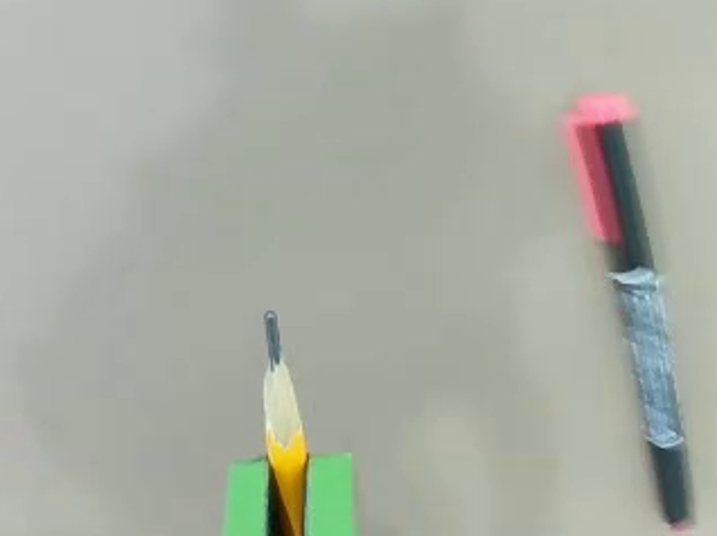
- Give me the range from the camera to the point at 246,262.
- ~20.8 cm.
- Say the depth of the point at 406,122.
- ~20.2 cm.
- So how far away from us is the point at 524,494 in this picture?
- ~23.2 cm.
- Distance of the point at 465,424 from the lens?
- ~22.5 cm.
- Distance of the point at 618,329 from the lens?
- ~22.1 cm.
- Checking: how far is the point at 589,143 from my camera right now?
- ~20.1 cm.
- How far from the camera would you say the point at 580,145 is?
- ~20.5 cm.
